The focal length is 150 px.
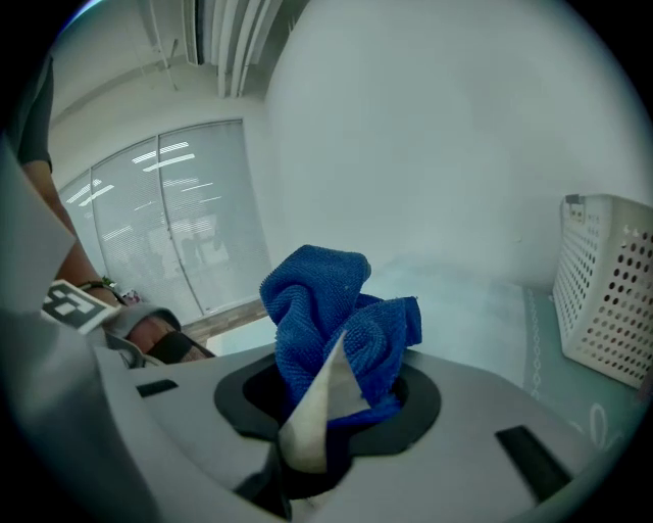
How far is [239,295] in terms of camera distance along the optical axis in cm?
188.0

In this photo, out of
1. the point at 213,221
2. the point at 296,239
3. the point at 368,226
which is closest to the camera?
the point at 368,226

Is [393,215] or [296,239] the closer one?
[393,215]

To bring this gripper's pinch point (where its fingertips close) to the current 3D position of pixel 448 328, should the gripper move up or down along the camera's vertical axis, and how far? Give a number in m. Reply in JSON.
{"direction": "down", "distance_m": 0.059}

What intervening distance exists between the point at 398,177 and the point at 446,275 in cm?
33.4

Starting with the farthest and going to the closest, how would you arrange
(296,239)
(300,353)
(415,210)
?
(296,239)
(415,210)
(300,353)

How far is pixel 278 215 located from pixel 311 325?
4.997 ft

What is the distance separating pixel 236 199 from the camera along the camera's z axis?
1606 millimetres

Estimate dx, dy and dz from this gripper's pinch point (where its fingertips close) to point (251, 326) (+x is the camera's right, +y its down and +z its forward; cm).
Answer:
(-15.7, 8.9, 19.5)

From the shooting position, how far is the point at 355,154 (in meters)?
0.557

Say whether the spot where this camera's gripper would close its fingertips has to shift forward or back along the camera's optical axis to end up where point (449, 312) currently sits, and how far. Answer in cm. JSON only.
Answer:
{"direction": "forward", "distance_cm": 13.2}

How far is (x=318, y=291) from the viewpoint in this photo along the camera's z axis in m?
0.086

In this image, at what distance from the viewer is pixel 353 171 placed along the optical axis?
0.597m

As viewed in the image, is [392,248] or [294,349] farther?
[392,248]

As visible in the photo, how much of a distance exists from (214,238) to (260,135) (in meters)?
1.354

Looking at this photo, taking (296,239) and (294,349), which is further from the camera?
(296,239)

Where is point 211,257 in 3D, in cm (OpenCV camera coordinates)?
(-139.1, -4.1, 160.8)

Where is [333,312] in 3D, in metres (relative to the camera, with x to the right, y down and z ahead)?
(0.003, 0.027, 0.081)

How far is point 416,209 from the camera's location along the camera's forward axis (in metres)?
0.422

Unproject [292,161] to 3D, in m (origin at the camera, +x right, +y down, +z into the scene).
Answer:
(-0.254, -0.729, 1.002)

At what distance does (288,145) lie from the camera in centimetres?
99.3

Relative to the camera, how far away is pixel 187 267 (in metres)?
1.472

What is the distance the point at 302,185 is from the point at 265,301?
3.377 ft

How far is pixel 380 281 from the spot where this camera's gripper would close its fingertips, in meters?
0.334

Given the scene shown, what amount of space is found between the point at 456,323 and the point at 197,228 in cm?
218.3

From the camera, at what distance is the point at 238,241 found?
5.681 ft

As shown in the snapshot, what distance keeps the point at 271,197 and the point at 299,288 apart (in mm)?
1646
